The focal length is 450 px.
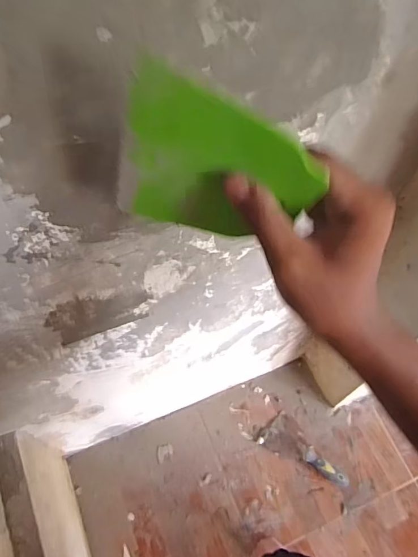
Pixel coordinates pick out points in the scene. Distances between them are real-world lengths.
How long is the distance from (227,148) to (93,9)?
0.10 metres

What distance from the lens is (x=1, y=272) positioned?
38.0cm

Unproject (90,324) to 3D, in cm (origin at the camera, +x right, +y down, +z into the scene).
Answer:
(-14.0, 5.4, 52.6)

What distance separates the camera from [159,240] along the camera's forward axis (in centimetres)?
43.8

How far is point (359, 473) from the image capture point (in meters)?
1.06

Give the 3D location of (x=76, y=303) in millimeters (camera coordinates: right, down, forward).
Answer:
(-141, 26, 474)

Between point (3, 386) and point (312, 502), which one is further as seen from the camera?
point (312, 502)

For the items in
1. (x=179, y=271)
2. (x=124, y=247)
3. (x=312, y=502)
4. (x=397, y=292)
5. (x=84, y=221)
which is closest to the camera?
(x=84, y=221)

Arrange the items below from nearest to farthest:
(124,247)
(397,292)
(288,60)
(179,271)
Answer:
(288,60), (124,247), (179,271), (397,292)

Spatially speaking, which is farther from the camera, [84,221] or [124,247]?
[124,247]

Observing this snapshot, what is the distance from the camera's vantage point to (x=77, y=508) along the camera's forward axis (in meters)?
0.97

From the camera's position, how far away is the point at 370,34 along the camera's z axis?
1.047ft

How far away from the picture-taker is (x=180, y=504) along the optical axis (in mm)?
992

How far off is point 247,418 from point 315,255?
35.97 inches

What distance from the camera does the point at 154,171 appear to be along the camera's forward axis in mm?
255

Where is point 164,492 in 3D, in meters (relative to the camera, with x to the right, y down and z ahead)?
(-0.100, 0.481, 1.001)

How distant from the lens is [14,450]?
0.72 m

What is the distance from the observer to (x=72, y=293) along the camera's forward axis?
45.6 cm

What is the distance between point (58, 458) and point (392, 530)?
2.484 feet

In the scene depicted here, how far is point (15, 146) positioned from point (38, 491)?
0.64 metres

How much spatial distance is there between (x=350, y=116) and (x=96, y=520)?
3.193ft

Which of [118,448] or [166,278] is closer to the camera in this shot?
[166,278]

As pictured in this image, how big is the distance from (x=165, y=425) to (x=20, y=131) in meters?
0.91
